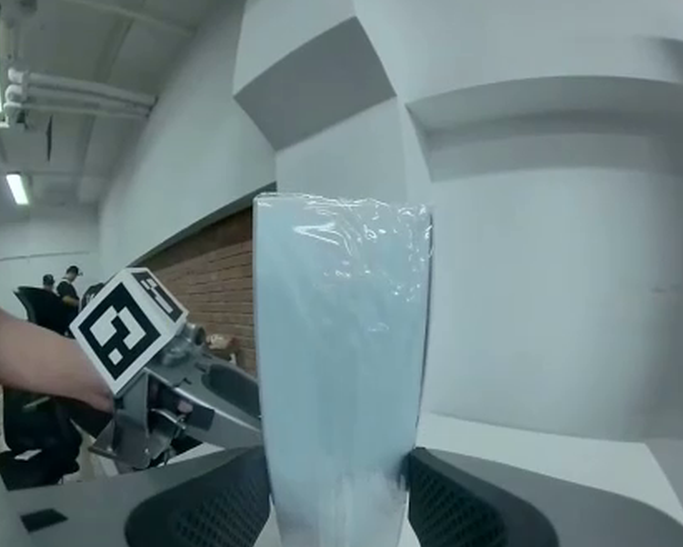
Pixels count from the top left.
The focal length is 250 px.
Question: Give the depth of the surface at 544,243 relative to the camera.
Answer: 0.514 m

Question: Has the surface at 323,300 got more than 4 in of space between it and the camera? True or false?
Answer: false

